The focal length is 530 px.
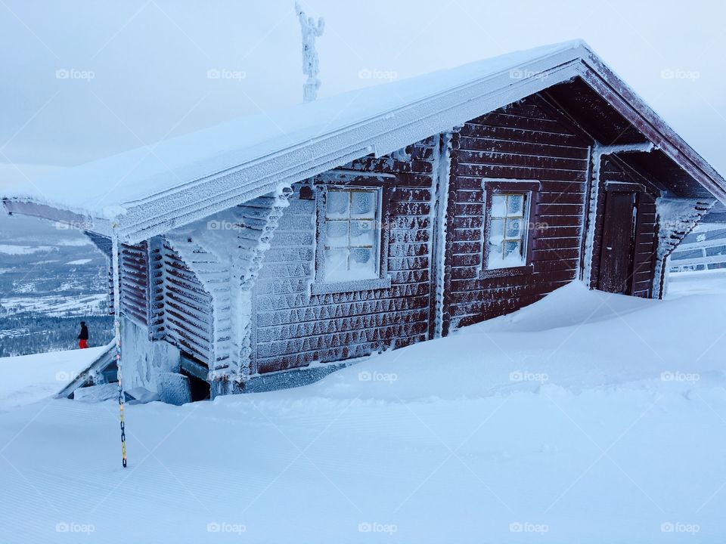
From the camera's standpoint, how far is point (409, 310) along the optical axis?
24.4 ft

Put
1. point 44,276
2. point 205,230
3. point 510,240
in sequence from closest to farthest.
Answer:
point 205,230, point 510,240, point 44,276

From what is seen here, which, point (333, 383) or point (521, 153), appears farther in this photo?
point (521, 153)

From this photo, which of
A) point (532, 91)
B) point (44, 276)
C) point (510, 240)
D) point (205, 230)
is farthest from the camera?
point (44, 276)

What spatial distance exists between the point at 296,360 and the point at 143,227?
9.48 ft

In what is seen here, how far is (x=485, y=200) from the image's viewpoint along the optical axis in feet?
25.9

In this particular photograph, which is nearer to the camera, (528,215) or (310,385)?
(310,385)

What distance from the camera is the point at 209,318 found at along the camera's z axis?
6.36 meters

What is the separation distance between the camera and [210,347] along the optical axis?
6.25m

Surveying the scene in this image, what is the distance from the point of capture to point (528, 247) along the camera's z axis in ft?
28.1

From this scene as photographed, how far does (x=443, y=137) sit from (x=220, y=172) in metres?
3.67

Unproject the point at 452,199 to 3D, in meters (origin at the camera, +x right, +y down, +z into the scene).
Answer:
(1.26, -1.01, 7.50)

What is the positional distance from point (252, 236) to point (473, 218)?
355 cm

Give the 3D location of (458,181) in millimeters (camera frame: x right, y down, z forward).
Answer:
(1357, -1282, 7582)

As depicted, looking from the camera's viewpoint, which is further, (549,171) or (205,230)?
(549,171)

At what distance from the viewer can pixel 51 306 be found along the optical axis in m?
27.1

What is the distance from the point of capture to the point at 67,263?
127 feet

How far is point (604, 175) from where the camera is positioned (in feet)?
30.9

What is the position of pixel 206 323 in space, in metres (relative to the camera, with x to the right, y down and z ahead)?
(-1.89, 0.63, 6.48)

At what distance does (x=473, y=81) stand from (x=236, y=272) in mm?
3618

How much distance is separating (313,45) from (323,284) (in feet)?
26.1

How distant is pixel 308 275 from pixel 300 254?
28 cm

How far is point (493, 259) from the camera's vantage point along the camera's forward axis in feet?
27.1
